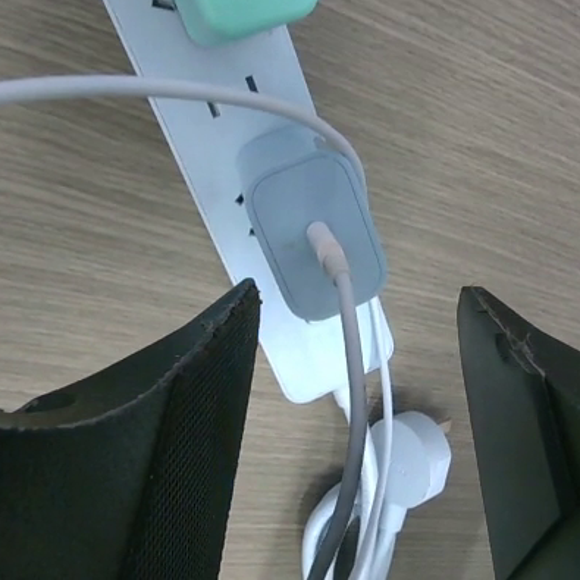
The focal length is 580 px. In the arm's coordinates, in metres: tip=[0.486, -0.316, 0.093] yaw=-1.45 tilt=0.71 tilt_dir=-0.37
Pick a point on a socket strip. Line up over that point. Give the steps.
Socket strip: at (206, 135)
Where the gripper would land: (362, 301)
Error right in the image: about -0.032 m
Error up in the image: about 0.039 m
Image right, in the arm's axes = (cos(yaw), sin(yaw)) = (cos(-1.45), sin(-1.45)) = (0.121, -0.993)
Image up, in the arm's axes = (-sin(yaw), cos(yaw)) = (0.993, 0.121)
Move = error right * image right + error up * image up = -0.032 * (0.121, -0.993) + 0.039 * (0.993, 0.121) = (0.035, 0.036) m
New position = tip + move = (0.486, -0.316) + (0.035, 0.036) = (0.521, -0.280) m
Length of the move = sqrt(0.035^2 + 0.036^2) = 0.050 m
Lined up before the move (within 0.02 m)? 0.050 >= 0.02, so no
